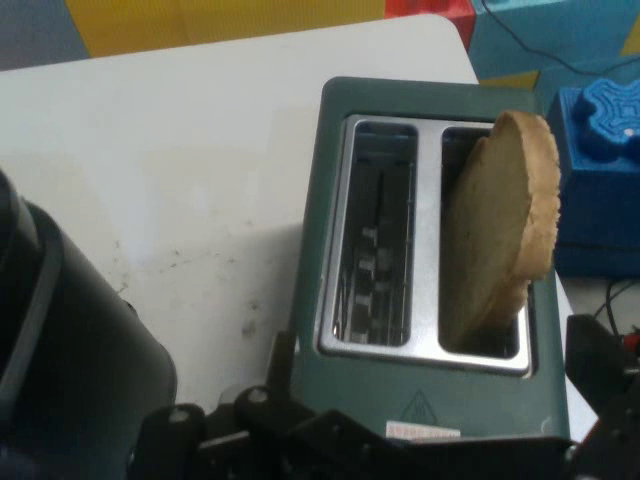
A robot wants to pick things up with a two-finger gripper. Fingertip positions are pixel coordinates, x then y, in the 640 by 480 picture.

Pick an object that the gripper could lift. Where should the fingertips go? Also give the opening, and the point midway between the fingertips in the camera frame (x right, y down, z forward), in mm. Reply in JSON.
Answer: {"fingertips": [[472, 201], [564, 206]], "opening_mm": 42, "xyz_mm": [93, -17, 287]}

